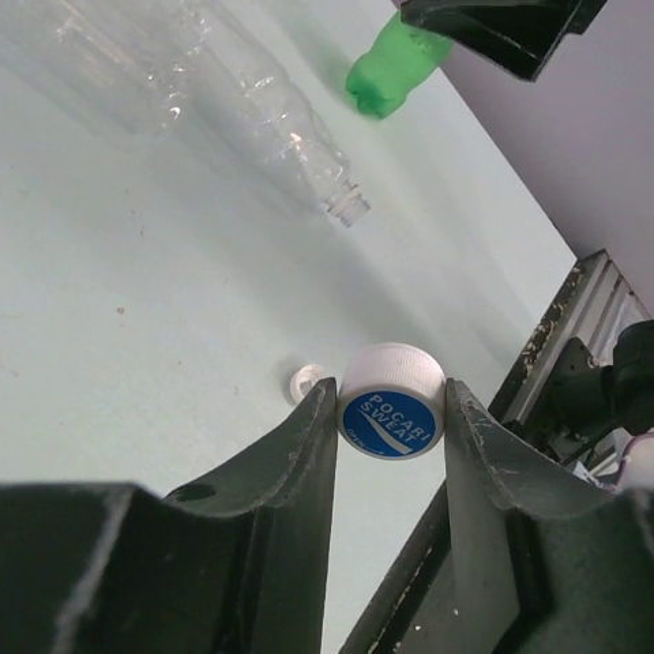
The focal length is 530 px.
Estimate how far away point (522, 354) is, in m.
0.567
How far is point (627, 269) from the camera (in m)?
0.769
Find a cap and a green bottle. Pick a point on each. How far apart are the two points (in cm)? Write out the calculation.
Cap: pixel (390, 401), depth: about 13.3 cm
Green bottle: pixel (405, 53), depth: about 48.4 cm
Difference across the image: about 27.1 cm
Depth difference = 48.4 - 13.3 = 35.1 cm
Distance = sqrt(difference across the image^2 + depth difference^2) = sqrt(27.1^2 + 35.1^2) = 44.3 cm
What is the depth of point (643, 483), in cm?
61.2
